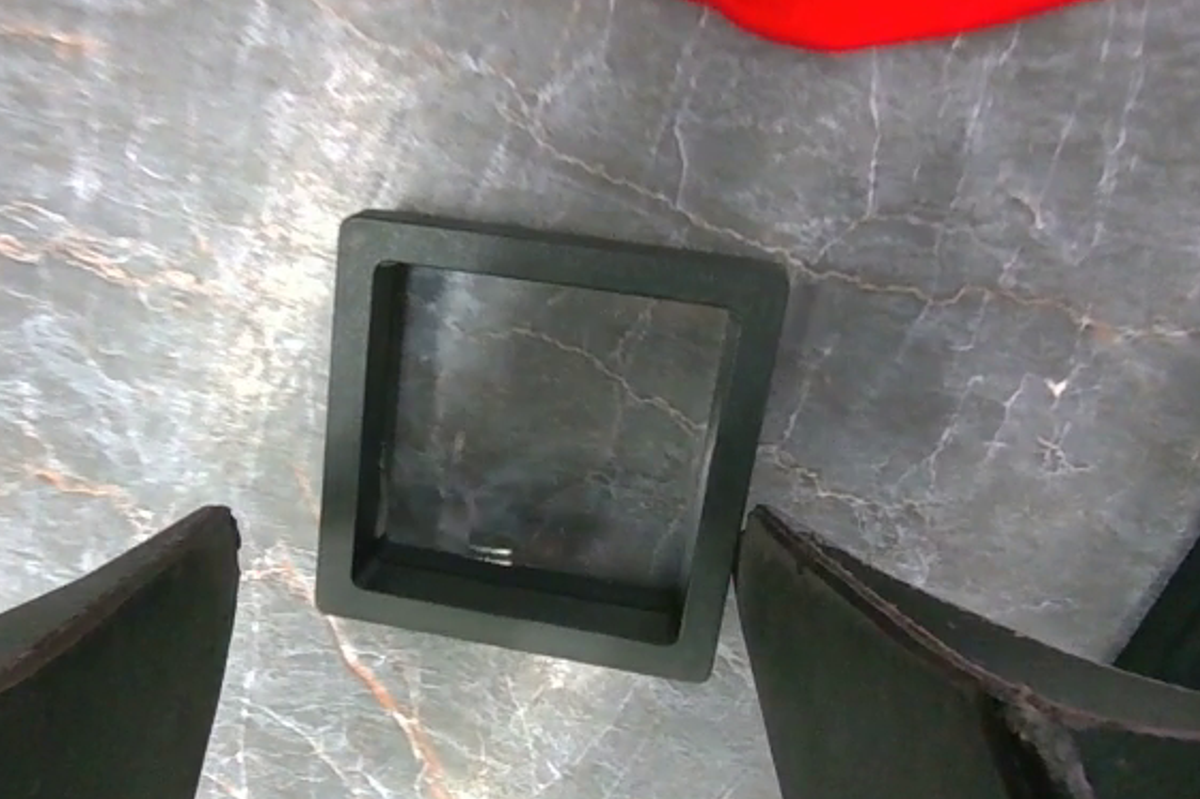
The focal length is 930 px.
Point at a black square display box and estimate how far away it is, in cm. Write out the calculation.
Location: (558, 614)
Edges: (327, 418), (750, 473)
Size in pixels = √((750 − 327)² + (473 − 418)²) = 427 px
Real size ≈ 7.1 cm
Distance from the camera = focal length × real size ÷ size in pixels = 930 × 7.1 ÷ 427 = 15.5 cm
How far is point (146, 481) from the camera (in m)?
0.183
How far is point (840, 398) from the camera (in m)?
0.157
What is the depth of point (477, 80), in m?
0.153
